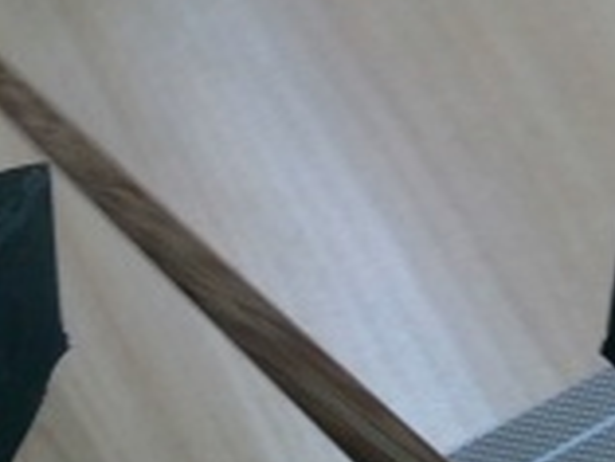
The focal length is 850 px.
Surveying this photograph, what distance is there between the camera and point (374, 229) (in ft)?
0.801

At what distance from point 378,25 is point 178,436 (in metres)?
0.137

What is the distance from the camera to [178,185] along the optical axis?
242 millimetres

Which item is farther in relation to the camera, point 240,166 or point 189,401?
point 240,166

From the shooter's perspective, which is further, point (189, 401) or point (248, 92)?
point (248, 92)

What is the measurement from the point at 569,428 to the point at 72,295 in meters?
0.138

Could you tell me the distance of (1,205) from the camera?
0.085 metres

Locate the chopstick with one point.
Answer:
(217, 299)

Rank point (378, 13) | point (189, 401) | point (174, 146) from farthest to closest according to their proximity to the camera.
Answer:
point (378, 13) > point (174, 146) > point (189, 401)

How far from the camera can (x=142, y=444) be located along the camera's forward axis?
22.0cm

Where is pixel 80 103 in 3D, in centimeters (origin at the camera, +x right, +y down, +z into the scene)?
(-6.8, -3.8, 24.7)

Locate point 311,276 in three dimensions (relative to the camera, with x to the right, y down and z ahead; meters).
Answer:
(0.001, 0.012, 0.238)

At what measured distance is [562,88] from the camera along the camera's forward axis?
0.869 ft

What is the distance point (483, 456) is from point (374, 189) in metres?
0.078

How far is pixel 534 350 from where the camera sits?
238mm

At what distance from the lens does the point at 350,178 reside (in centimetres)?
24.8

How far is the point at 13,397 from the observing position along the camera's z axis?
0.083m
